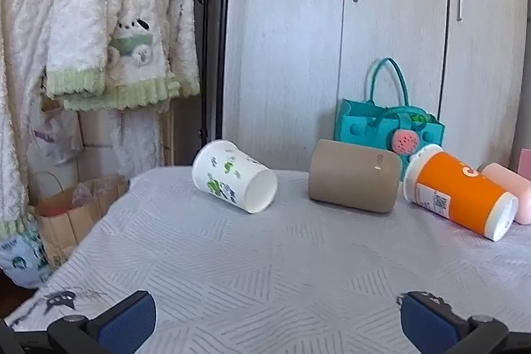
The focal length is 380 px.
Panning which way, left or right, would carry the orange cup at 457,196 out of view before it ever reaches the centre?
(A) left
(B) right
A
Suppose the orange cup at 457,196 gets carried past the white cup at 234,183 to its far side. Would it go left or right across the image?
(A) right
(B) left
B
